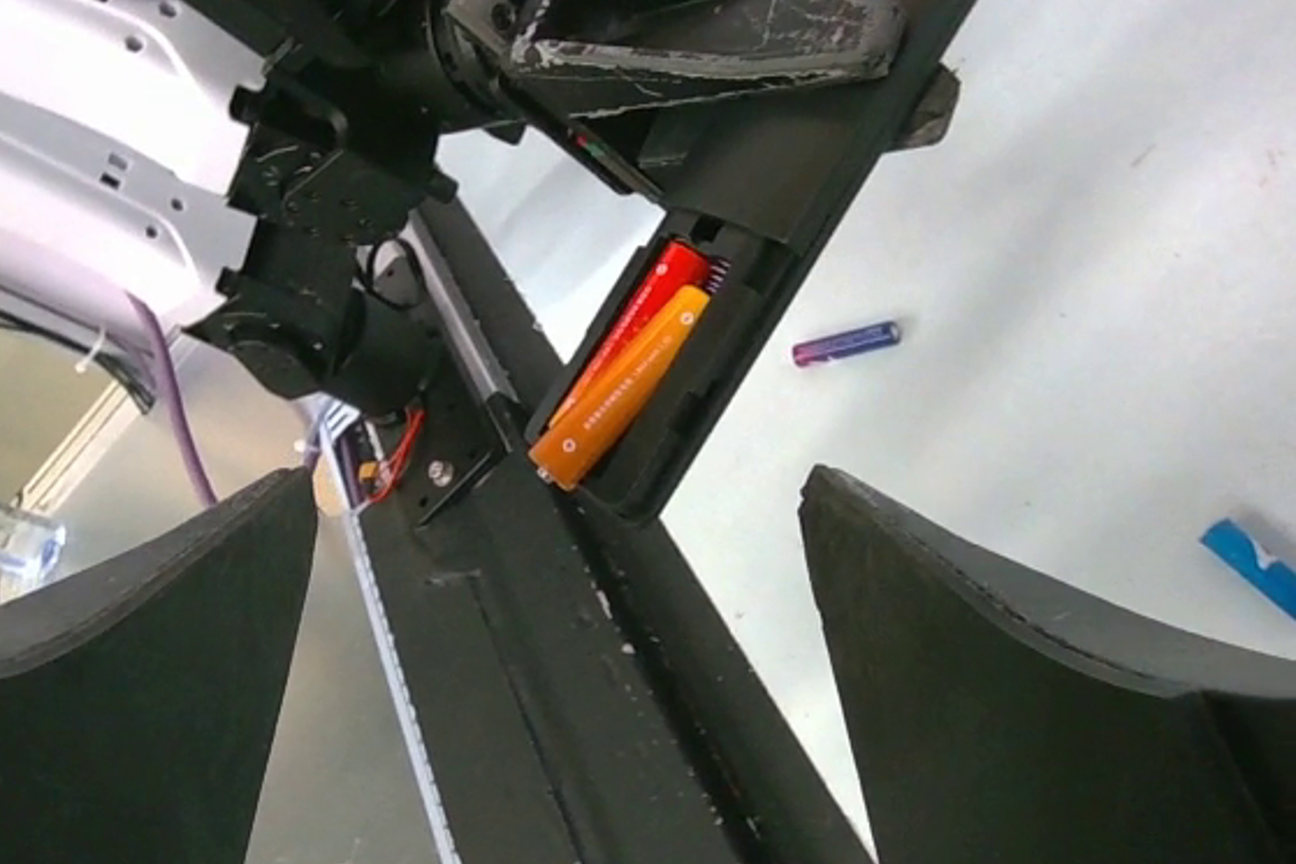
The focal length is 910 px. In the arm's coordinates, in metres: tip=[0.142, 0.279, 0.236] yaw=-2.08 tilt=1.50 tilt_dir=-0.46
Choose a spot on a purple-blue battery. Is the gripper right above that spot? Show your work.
Purple-blue battery: pixel (875, 337)
Where the gripper would land: (609, 516)
Error right in the picture ~ 0.001 m
Error up in the picture ~ 0.150 m
Picture right, in the arm's axes = (cos(yaw), sin(yaw)) = (cos(-2.08), sin(-2.08)) = (-0.487, -0.873)
Picture up, in the arm's axes = (-sin(yaw), cos(yaw)) = (0.873, -0.487)
Move = error right * picture right + error up * picture up = 0.001 * (-0.487, -0.873) + 0.150 * (0.873, -0.487) = (0.130, -0.074) m
Target = tip + move = (0.142, 0.279) + (0.130, -0.074) = (0.272, 0.205) m
Length of the move = sqrt(0.130**2 + (-0.074)**2) = 0.150 m
Lined up (within 0.02 m)? 0.150 >= 0.02, so no
